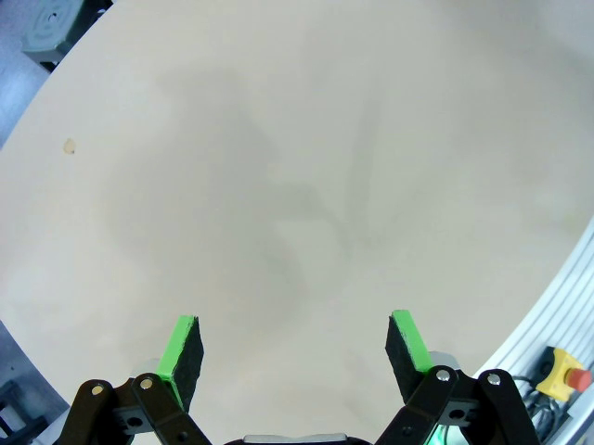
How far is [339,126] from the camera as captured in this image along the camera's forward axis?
300mm

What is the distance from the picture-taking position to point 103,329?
311mm

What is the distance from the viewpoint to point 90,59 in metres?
0.29

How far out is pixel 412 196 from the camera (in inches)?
11.96

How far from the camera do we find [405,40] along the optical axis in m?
0.29

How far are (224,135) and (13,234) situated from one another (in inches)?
11.49

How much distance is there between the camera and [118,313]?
0.31 meters

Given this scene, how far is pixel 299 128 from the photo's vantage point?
30.0 centimetres

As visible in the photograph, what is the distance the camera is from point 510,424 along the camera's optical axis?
2.68 inches

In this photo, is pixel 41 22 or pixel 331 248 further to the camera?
pixel 41 22

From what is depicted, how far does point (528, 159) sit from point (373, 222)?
195 millimetres

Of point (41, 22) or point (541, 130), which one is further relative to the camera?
point (41, 22)

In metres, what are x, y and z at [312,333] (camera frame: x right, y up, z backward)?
(0.015, -0.101, -0.311)

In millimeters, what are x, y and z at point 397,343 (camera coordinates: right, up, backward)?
(39, -45, -121)

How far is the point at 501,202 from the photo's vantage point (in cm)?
30.4

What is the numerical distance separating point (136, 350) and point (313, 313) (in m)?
0.19

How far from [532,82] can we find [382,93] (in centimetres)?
19.5

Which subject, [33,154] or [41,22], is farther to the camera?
[41,22]

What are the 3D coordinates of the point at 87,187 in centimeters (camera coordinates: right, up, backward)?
(-21.7, 4.2, -30.3)

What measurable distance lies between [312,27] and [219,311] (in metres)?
0.29

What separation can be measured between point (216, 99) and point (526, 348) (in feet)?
1.94
